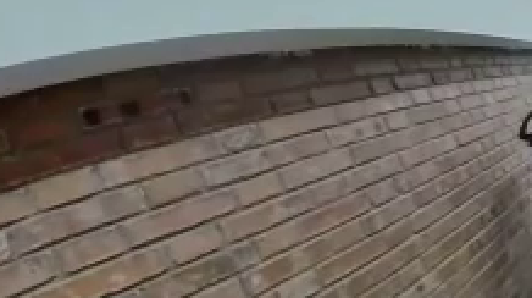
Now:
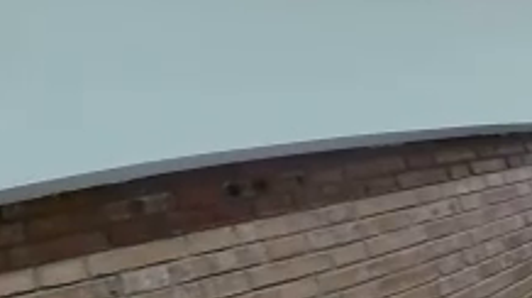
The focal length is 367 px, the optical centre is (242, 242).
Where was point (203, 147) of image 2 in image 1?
[32, 53]
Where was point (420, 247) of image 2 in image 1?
[346, 175]
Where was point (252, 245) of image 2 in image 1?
[125, 189]
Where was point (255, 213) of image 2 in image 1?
[124, 146]
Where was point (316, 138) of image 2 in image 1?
[196, 33]
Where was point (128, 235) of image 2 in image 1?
out of view
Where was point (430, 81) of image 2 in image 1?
out of view
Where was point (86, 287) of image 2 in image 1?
out of view
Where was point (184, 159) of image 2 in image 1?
[6, 74]
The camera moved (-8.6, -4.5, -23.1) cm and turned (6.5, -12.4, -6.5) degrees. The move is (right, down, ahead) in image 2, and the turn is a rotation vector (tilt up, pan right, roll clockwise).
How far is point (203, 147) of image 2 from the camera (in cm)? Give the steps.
In image 1: (32, 53)
Lens distortion: too large to triangulate
Depth ≈ 78.6 cm
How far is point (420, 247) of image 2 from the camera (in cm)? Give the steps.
In image 1: (346, 175)
Lens distortion: too large to triangulate
Depth ≈ 105.4 cm
